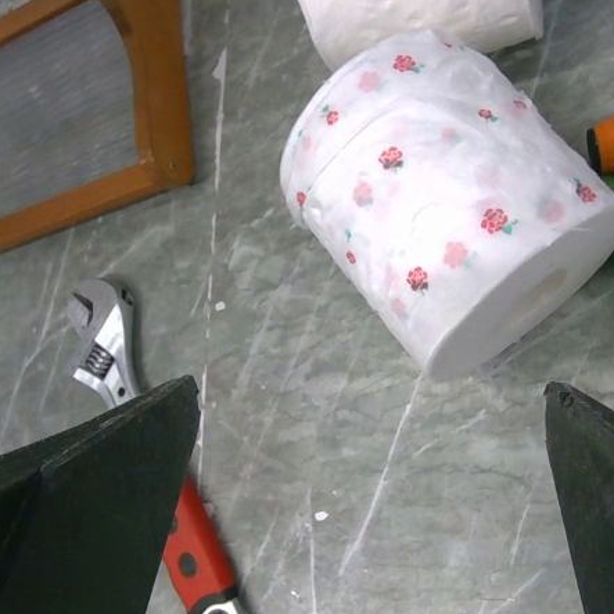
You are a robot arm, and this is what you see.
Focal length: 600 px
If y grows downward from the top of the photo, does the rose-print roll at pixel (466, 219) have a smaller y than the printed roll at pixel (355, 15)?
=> no
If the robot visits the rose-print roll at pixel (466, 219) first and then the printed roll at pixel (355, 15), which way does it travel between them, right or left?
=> left
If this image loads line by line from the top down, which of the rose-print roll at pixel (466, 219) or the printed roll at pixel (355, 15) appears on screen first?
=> the printed roll
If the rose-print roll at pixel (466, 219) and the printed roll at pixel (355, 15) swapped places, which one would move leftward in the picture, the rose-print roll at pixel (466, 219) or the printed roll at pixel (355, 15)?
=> the rose-print roll
